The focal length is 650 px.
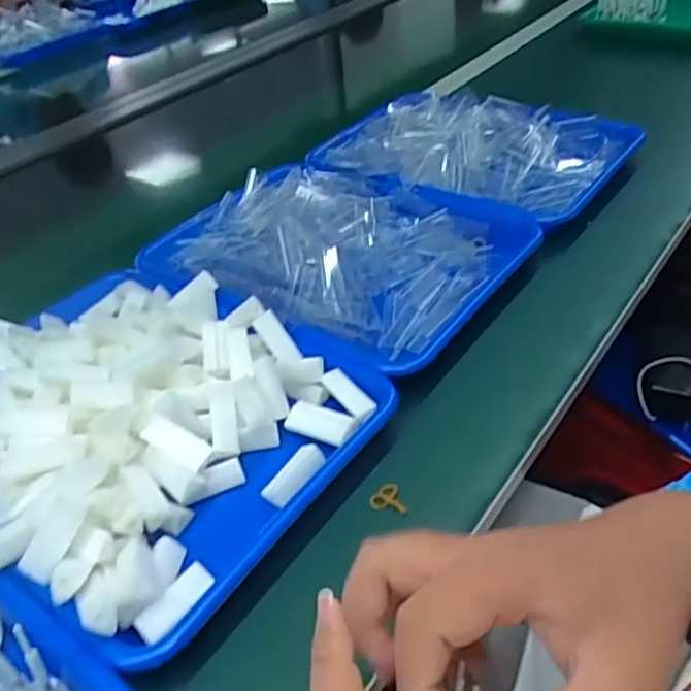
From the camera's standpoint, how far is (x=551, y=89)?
1.026 metres

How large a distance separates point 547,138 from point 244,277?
1.265 ft

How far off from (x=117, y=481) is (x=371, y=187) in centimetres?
41.0

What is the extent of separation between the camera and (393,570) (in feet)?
0.905

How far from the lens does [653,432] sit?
769 millimetres

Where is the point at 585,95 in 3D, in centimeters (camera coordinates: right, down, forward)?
(38.1, -39.8, 102.8)

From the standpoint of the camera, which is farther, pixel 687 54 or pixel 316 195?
pixel 687 54

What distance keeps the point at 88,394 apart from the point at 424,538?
0.268 meters

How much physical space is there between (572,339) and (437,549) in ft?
1.426

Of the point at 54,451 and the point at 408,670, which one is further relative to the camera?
the point at 54,451

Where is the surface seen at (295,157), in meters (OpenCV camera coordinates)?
(-0.167, -0.630, 2.162)

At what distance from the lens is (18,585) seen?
364 mm

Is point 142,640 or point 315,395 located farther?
point 315,395

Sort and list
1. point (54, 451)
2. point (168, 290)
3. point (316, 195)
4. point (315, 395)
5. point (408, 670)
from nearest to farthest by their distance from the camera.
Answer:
point (408, 670) → point (54, 451) → point (315, 395) → point (168, 290) → point (316, 195)

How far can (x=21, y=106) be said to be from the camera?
51.61 inches

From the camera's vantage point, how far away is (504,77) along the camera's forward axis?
1.004 m

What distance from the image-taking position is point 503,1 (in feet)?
7.126

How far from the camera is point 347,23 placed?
4.495 ft

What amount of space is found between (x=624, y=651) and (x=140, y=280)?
0.498 m

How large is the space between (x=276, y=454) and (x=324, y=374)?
68 millimetres

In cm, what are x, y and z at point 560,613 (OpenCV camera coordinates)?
(8.4, 10.5, 25.3)

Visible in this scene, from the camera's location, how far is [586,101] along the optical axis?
1.033 meters

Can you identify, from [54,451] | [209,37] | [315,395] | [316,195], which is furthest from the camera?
[209,37]
